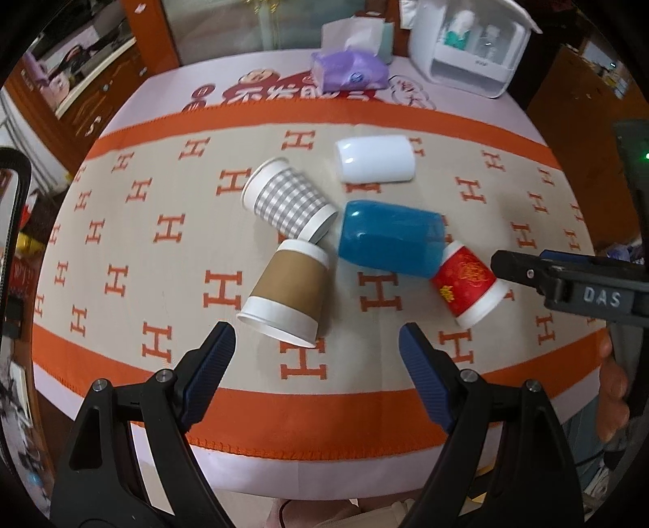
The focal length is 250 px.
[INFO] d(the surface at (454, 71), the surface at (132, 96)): 0.872 m.
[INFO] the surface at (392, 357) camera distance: 0.238 m.
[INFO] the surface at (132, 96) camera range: 0.462 m.
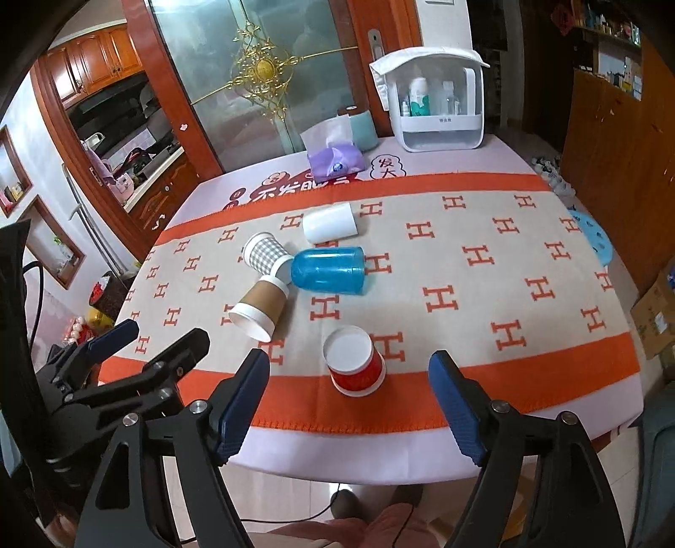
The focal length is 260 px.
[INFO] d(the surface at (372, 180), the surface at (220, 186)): 0.558 m.
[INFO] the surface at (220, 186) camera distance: 0.788 m.
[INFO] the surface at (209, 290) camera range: 0.480 m.
